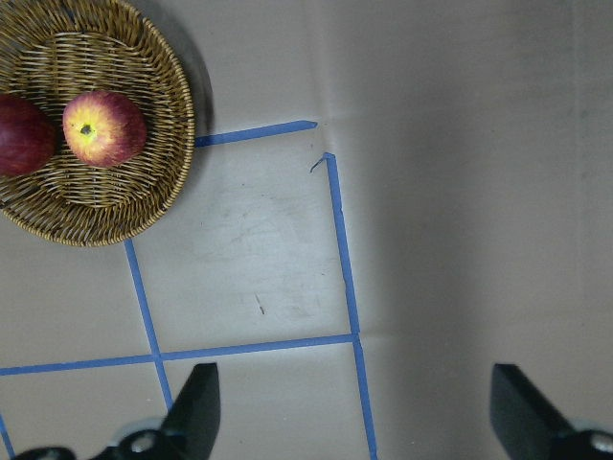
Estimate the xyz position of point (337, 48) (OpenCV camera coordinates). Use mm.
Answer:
(27, -177, 428)

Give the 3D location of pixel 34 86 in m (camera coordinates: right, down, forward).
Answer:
(-0.284, -0.150, 0.458)

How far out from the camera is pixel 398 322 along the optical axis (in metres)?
0.487

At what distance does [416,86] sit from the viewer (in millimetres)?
429

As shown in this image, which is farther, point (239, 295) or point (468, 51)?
point (239, 295)

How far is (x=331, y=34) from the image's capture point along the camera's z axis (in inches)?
16.77

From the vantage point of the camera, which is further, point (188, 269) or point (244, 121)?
point (188, 269)

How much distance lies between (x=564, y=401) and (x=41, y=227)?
59.4cm

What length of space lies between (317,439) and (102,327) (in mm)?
288

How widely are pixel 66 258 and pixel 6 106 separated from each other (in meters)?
0.176

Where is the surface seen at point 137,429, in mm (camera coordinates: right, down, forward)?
(-214, 246, 552)

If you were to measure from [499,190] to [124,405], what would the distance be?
1.640 ft

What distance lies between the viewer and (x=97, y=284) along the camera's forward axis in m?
0.510

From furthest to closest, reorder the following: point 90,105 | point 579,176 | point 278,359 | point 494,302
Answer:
point 278,359 → point 494,302 → point 579,176 → point 90,105

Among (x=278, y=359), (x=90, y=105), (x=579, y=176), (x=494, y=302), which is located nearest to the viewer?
(x=90, y=105)

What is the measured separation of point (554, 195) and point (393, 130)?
0.172m

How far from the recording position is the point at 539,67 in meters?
0.414

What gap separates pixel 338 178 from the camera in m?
0.457

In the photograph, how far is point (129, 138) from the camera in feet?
1.351

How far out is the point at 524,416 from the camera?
121 millimetres

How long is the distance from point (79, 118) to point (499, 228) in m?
0.414

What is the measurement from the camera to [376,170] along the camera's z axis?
0.451 meters
